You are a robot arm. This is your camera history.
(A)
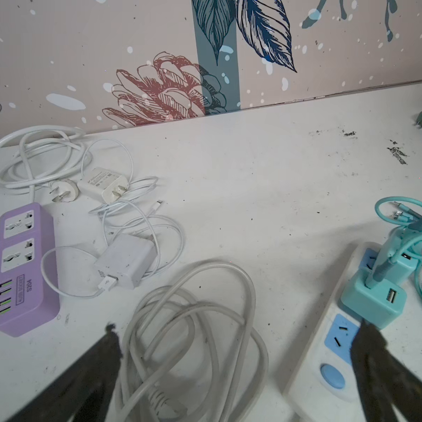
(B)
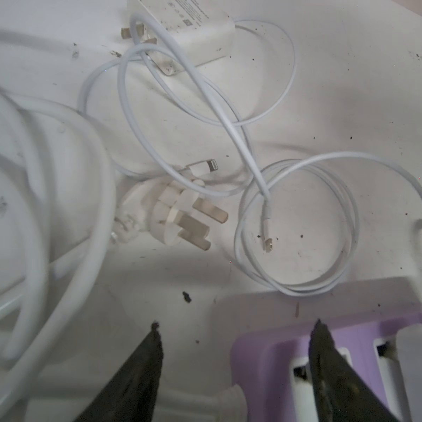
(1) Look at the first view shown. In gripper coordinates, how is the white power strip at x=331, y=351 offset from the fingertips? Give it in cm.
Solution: right 9.1 cm, down 11.9 cm, forward 7.5 cm
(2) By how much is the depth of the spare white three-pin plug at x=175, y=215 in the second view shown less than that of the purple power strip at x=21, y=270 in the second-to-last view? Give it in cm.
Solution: 16.2 cm
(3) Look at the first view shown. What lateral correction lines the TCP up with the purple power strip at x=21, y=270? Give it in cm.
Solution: left 23.7 cm
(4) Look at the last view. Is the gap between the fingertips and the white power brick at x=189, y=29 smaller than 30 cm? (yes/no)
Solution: yes
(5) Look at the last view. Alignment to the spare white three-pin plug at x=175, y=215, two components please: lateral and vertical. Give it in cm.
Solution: left 2.5 cm, up 3.7 cm
